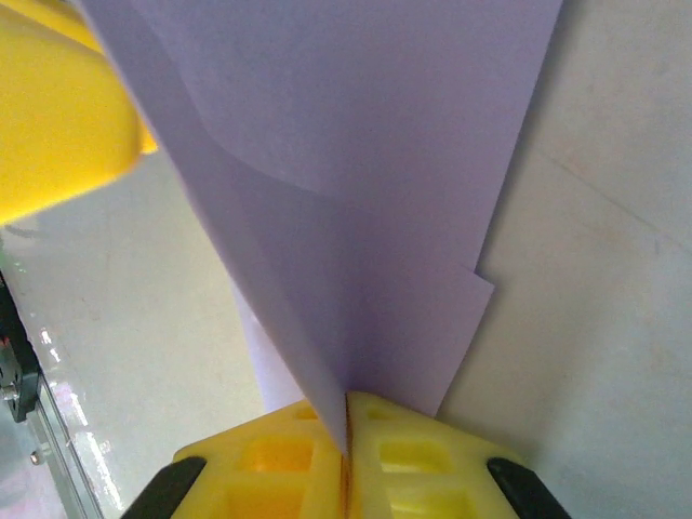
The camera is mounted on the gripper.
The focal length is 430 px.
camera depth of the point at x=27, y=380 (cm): 28.6
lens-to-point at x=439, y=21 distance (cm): 6.6
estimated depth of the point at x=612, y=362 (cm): 6.0
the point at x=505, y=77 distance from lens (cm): 6.2
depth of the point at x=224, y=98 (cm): 9.2
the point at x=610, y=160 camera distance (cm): 5.7
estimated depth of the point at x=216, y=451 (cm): 6.6
